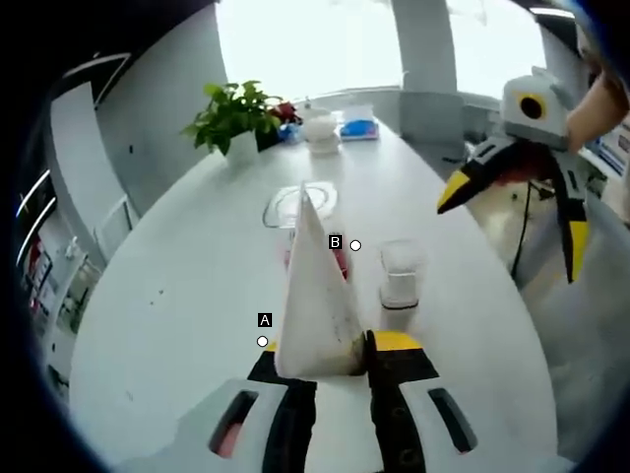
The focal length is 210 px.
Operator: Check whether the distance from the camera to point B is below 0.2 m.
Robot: no
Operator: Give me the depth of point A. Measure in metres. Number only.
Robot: 0.22
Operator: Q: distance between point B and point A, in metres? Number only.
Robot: 0.19
